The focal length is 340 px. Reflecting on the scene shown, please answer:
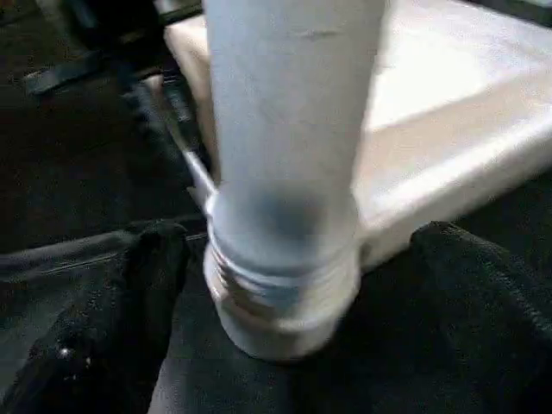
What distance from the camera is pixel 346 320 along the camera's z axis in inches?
6.35

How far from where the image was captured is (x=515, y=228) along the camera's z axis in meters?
0.197

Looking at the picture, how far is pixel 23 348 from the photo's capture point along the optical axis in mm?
147

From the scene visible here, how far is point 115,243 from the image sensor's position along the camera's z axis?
0.189 metres

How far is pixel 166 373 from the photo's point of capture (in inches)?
5.57

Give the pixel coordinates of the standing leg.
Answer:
(288,129)
